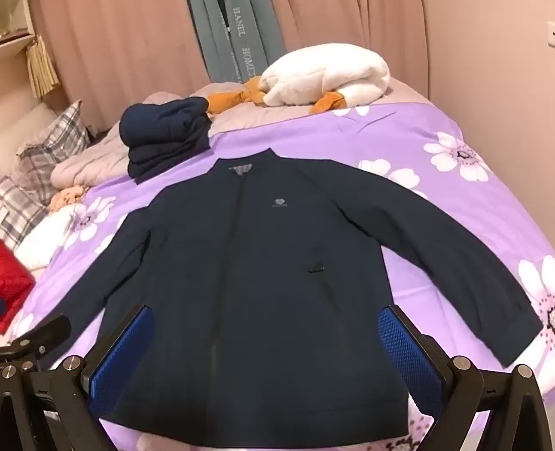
Measured from the camera, pixel (134,156) is 823 millimeters away.
Pixel (41,242) and pixel (193,254) sit about 643 millimeters from each other.
Pixel (86,347) appears at a camera distance of 366 millimeters.
